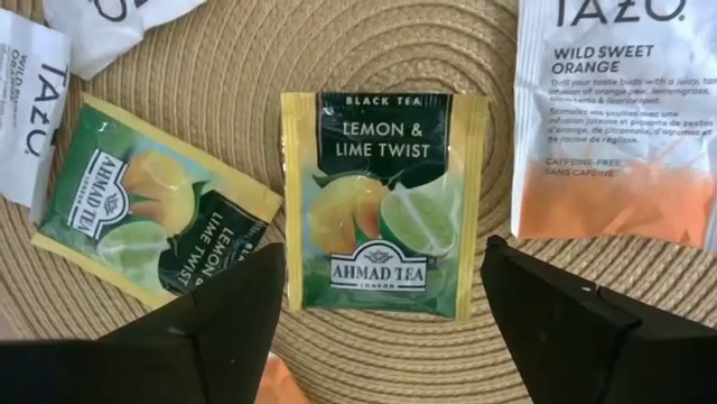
**Is the spot at pixel x=492, y=35 nearer the camera than the spot at pixel x=384, y=374, or is it the reverse? Tell me briefly.**
The spot at pixel x=492, y=35, it seems.

**What's nearer the camera in this picture, the spot at pixel x=426, y=324 or the spot at pixel x=541, y=79? Answer in a sentence.**
The closer one is the spot at pixel x=541, y=79.

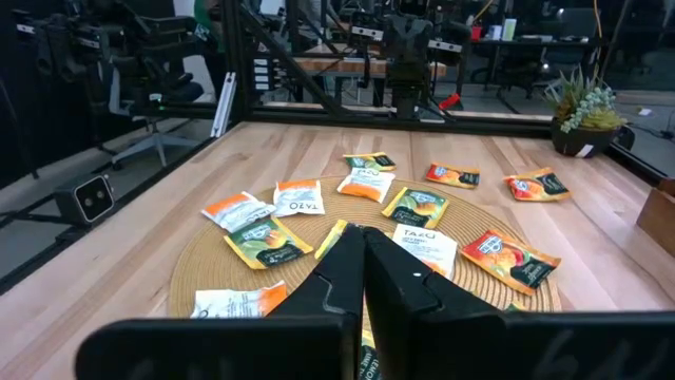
**Is the spot at pixel x=210, y=305 nearer the camera than the spot at pixel x=277, y=239, or is it the reverse? Tell me briefly.**
The spot at pixel x=210, y=305, it seems.

**What's nearer the camera in this picture, the spot at pixel x=524, y=26 or the spot at pixel x=610, y=265? Answer in a sentence.**
The closer one is the spot at pixel x=610, y=265.

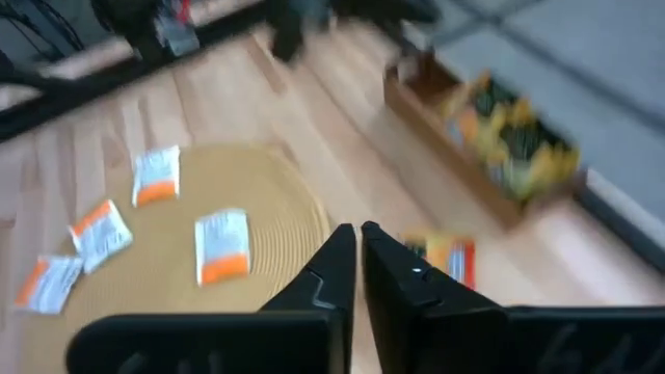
**Is the spot at pixel x=233, y=63 nearer the camera than the spot at pixel x=558, y=28, or is it the reverse? Tell me briefly.**
The spot at pixel x=233, y=63, it seems.

**What's nearer the camera in this picture, the spot at pixel x=324, y=303 or the spot at pixel x=413, y=119? Answer in a sentence.**
The closer one is the spot at pixel x=324, y=303.

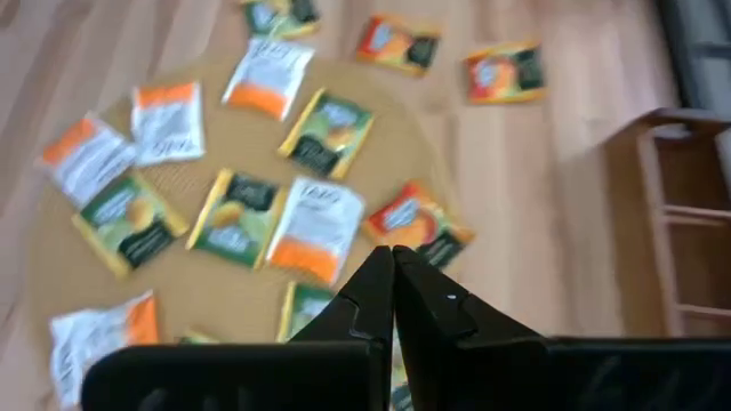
**Is the spot at pixel x=126, y=305 nearer the camera than the spot at pixel x=224, y=102, or is it the reverse? Tell me briefly.**
The spot at pixel x=126, y=305, it seems.

**What's nearer the camera in this picture, the spot at pixel x=99, y=230 or the spot at pixel x=372, y=63? Answer in a sentence.**
The closer one is the spot at pixel x=99, y=230.

